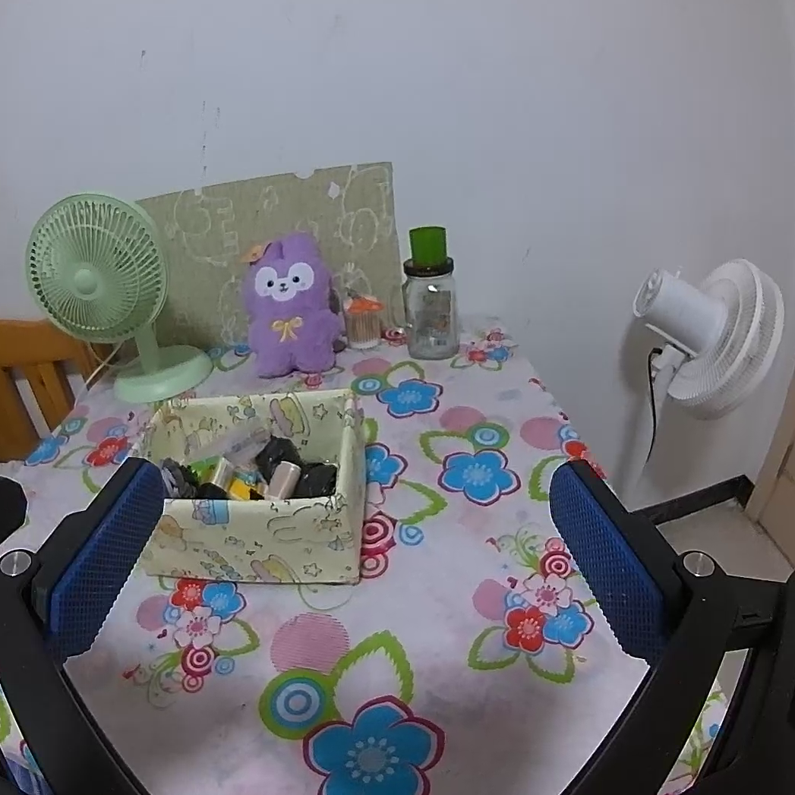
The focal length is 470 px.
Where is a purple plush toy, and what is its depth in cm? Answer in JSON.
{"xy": [285, 291], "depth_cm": 68.3}
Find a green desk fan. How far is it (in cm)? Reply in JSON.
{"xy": [95, 263], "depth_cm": 53.0}
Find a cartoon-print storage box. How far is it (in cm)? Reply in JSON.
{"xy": [293, 541], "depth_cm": 31.0}
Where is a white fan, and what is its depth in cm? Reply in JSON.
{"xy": [720, 328], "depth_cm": 59.6}
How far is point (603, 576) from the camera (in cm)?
7.9
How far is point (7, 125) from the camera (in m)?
0.644
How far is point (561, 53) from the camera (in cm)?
63.0
